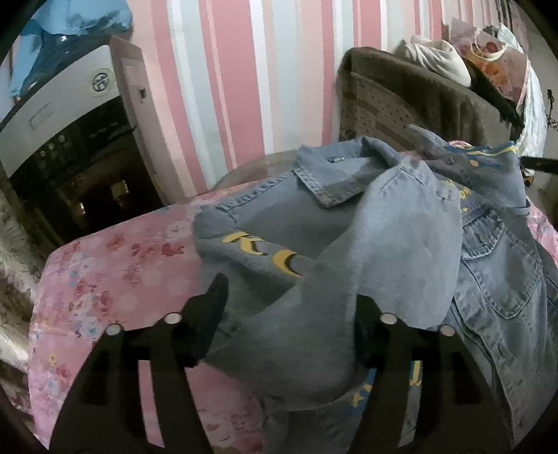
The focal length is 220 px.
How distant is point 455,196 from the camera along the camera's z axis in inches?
7.48

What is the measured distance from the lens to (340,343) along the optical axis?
76mm

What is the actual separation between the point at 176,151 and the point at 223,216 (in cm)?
54.8

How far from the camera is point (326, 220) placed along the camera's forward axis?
21.4 cm

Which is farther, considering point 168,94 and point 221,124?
point 221,124

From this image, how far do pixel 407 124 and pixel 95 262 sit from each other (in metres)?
0.761

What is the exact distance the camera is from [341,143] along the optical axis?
34.0 cm

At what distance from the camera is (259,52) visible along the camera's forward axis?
50.2 centimetres

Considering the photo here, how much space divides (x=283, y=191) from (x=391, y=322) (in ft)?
0.675

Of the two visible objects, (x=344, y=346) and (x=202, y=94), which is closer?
(x=344, y=346)

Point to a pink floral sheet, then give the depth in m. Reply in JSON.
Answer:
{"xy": [105, 279], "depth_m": 0.192}

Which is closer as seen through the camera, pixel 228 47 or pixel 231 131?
pixel 228 47

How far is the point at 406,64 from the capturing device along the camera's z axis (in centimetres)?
39.5

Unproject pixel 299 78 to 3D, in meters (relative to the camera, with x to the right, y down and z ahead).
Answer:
(0.070, -0.490, 0.602)

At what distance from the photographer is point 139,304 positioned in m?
0.174

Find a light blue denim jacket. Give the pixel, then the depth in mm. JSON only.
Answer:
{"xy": [401, 244], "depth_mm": 143}

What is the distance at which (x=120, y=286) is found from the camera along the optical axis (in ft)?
0.612

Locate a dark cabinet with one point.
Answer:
(70, 157)

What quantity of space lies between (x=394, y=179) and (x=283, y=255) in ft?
0.434

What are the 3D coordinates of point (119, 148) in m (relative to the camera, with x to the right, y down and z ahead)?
(-0.283, -0.134, 0.287)
